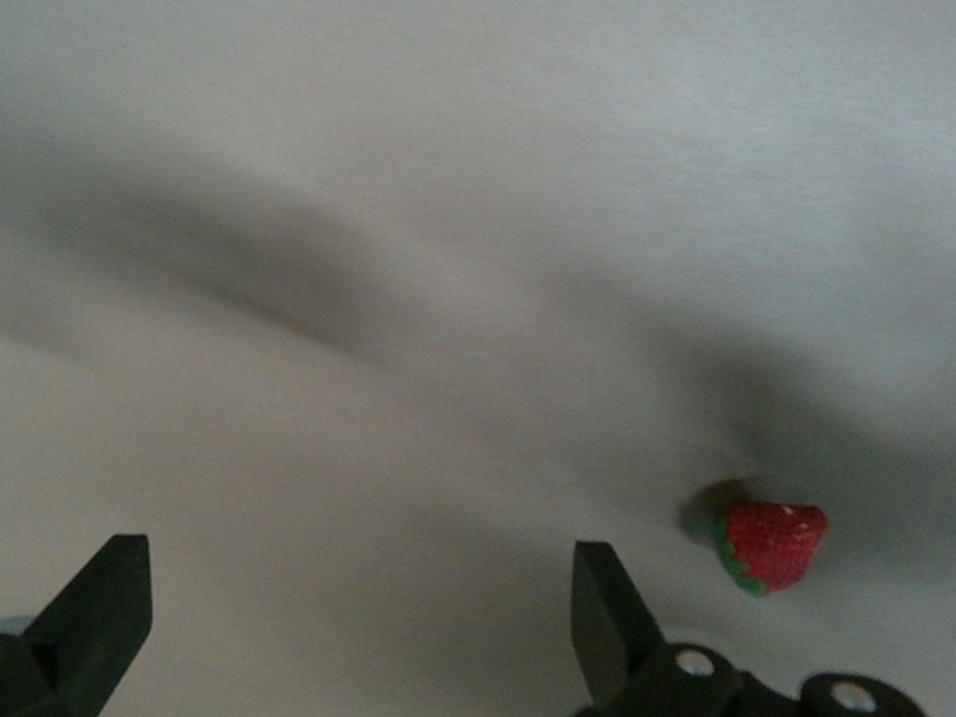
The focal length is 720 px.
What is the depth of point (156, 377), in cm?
23.6
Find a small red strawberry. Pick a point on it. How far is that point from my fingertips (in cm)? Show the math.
Where the fingertips would meet: at (362, 581), depth ≈ 16.4 cm
Small red strawberry: at (769, 541), depth ≈ 24.0 cm
Forward = object depth - fingertip depth = 24.0 - 16.4 = 7.6 cm
Right of the fingertips ≈ 13.2 cm
Down from the fingertips ≈ 1.6 cm
Distance = sqrt(forward^2 + right^2 + down^2) = sqrt(7.6^2 + 13.2^2 + 1.6^2) = 15.3 cm
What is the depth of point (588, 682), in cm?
13.8
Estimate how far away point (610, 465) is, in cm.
25.1
